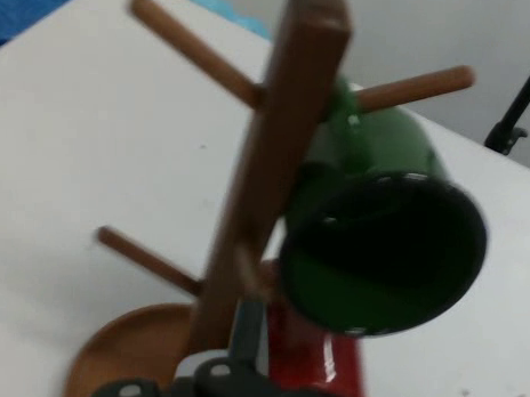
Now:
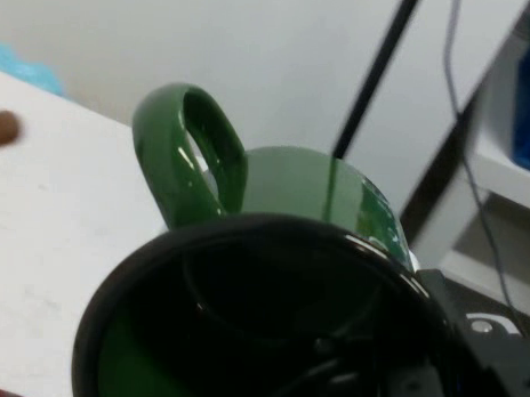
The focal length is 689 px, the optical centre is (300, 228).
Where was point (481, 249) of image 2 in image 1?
out of view
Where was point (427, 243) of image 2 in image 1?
out of view
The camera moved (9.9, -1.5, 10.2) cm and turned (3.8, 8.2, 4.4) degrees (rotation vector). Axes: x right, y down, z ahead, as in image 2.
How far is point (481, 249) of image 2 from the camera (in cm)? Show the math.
Match in image 1: out of view, so can't triangulate
Depth by eye: about 133.7 cm
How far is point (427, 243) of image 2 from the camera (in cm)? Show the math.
Match in image 1: out of view, so can't triangulate
Depth by eye: about 120.3 cm
